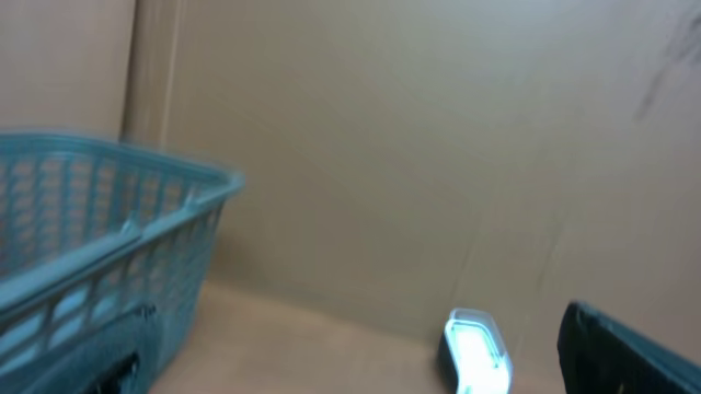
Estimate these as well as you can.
(1) how far point (47, 153) from the cardboard wall at (382, 142)
Use a full sentence.
Solution: Measured in 3D, the distance from point (47, 153) to the cardboard wall at (382, 142) is 51.0 cm.
(2) how about the cardboard wall at (382, 142), is it farther than 89 cm from the camera
Solution: no
(3) Please determine whether point (383, 145) is closer to the camera than point (47, 153).
Solution: no
(4) Estimate depth: point (262, 207). Use a full sentence.
Solution: The z-distance from the camera to point (262, 207) is 72.2 cm.
(5) Which lies at the greater depth: point (243, 367) or point (292, 238)? Use a full sentence.
Solution: Of the two, point (243, 367) and point (292, 238), the farther is point (292, 238).
(6) Need the farther of point (446, 269) and point (72, 155) from the camera. Use a full sentence.
Solution: Seen from the camera, of point (446, 269) and point (72, 155) the further one is point (446, 269).
